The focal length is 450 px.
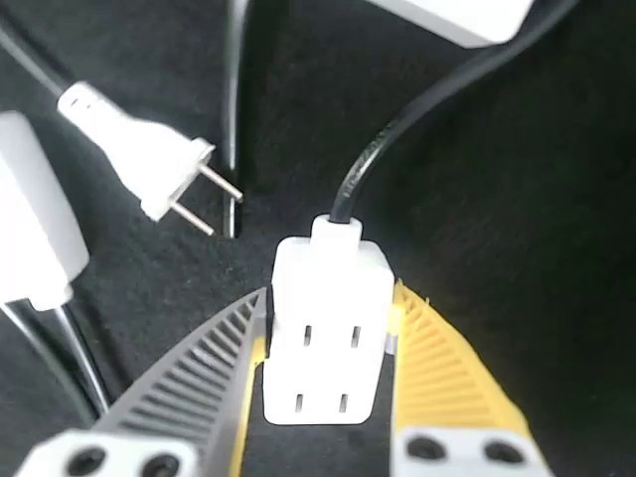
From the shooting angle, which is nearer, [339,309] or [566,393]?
[339,309]

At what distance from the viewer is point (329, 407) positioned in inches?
5.16

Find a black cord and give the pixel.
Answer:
(397, 130)

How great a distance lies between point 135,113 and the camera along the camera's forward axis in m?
0.124

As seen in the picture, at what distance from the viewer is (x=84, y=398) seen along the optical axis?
16.2 centimetres

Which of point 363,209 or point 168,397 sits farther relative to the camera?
point 363,209

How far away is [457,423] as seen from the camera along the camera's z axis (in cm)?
8.2

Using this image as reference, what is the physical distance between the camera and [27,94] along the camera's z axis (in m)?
0.121

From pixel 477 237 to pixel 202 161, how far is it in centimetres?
8.6

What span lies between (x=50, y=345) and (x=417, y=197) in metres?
0.132

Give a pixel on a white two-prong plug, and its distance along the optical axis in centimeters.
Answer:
(149,164), 12.0 centimeters

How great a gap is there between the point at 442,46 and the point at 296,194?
56 millimetres

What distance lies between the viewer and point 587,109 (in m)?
0.125

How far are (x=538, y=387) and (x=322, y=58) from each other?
0.447ft

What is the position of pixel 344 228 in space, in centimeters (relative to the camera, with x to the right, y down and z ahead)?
(0.7, -0.3, 11.8)

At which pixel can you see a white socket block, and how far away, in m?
[327,338], 0.122 m

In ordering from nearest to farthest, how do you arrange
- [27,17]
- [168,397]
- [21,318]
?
1. [168,397]
2. [27,17]
3. [21,318]

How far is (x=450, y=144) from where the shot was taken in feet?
0.425

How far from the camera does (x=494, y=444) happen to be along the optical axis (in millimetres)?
74

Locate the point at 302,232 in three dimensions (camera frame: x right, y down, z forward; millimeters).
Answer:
(-5, -2, 138)
